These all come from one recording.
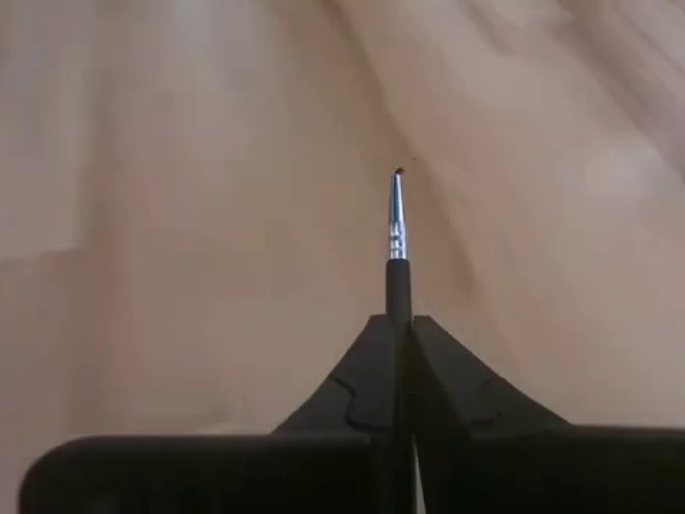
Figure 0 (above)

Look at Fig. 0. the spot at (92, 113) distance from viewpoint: 215 mm.
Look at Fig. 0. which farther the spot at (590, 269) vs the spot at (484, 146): The spot at (484, 146).
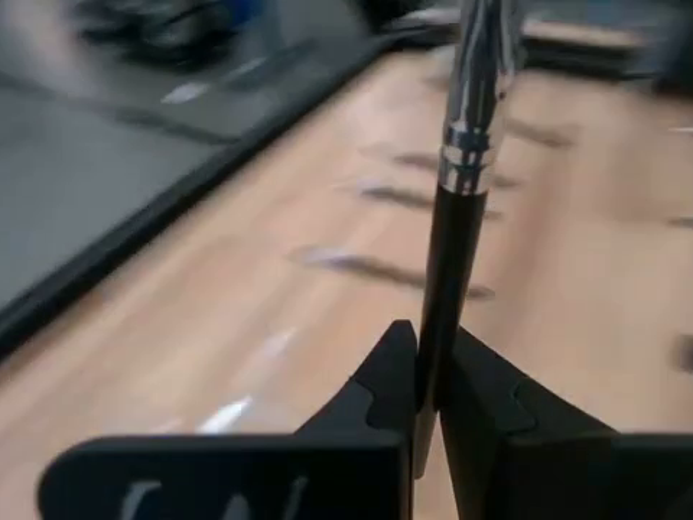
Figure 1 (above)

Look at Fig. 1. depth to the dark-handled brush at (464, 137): 63 mm.
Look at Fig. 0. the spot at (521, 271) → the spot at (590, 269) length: 26 mm.
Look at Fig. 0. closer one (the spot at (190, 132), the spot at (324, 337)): The spot at (324, 337).
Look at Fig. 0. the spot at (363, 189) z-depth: 191 mm.
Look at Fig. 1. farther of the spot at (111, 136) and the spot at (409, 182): The spot at (111, 136).
